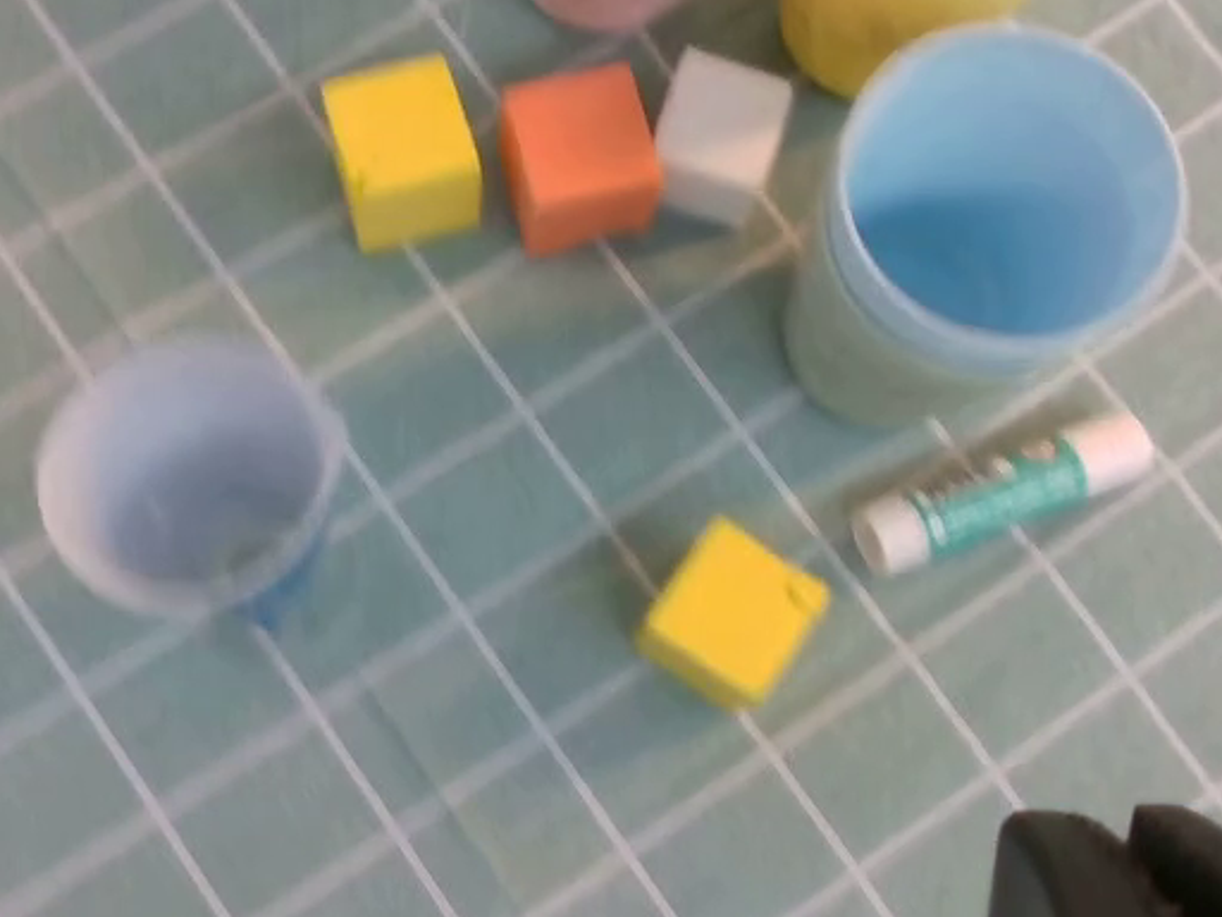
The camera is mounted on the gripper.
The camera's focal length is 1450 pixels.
How wide do my fingers need to spread to hold the white block? I need it in millimetres. Tell me briefly. The real-world width of the white block is close to 33 mm.
